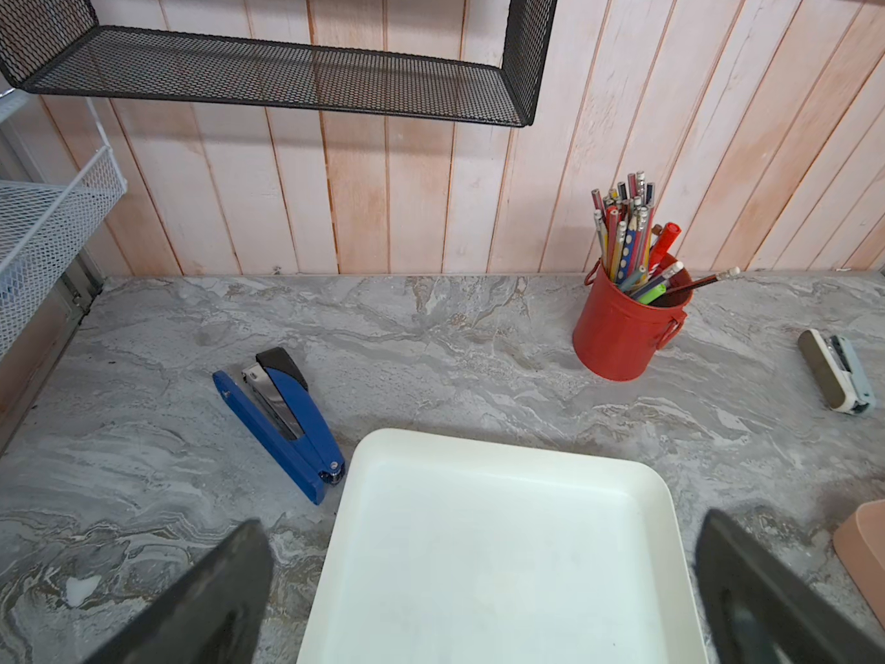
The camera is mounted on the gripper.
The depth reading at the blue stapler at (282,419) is 38.3 cm.
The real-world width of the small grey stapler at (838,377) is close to 5.5 cm.
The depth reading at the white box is 35.0 cm.
